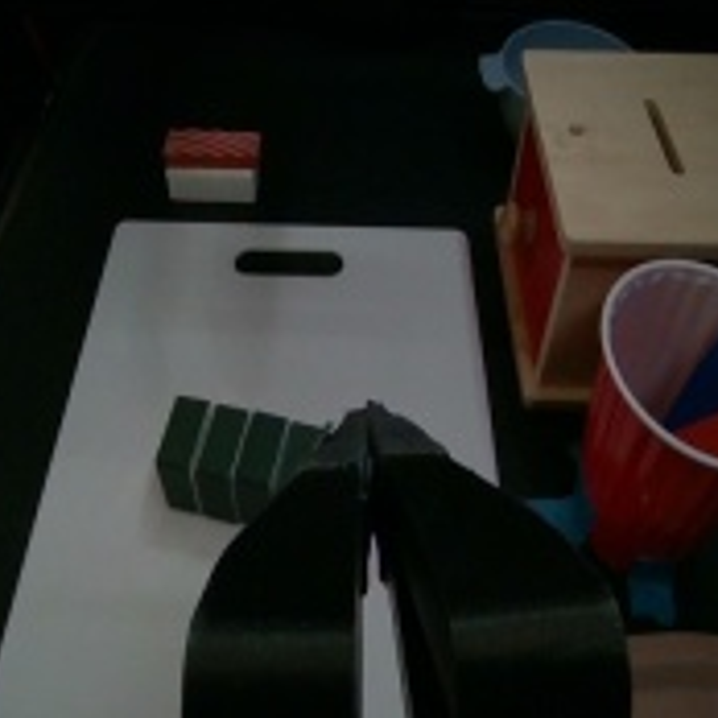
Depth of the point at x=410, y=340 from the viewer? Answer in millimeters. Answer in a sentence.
Along the camera's viewing axis, the point at x=410, y=340 is 471 mm out.
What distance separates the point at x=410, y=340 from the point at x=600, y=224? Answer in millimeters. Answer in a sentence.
The distance of the point at x=410, y=340 from the point at x=600, y=224 is about 149 mm.
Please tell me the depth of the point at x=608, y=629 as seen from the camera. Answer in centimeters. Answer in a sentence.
The point at x=608, y=629 lies at roughly 7.3 cm from the camera.
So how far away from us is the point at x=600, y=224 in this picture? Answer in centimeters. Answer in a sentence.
In camera coordinates, the point at x=600, y=224 has a depth of 37.1 cm.
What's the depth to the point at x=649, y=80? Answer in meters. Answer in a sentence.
The camera sees the point at x=649, y=80 at a depth of 0.462 m.
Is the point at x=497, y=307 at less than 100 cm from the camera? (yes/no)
yes
